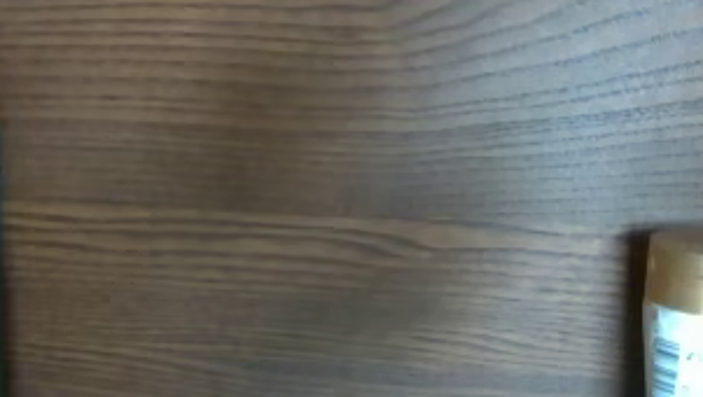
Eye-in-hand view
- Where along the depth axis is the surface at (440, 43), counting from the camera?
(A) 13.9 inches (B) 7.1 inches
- A
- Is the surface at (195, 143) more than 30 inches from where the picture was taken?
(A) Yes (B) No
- B
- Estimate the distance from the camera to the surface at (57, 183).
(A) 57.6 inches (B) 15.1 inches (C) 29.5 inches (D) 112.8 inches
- B
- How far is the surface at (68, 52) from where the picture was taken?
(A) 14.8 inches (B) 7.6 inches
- A
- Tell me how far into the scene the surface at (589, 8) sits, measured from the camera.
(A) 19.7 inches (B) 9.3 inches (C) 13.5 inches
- C
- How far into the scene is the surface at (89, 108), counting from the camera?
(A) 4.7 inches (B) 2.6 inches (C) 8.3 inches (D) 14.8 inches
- D
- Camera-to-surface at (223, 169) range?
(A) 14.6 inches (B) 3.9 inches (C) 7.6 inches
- A
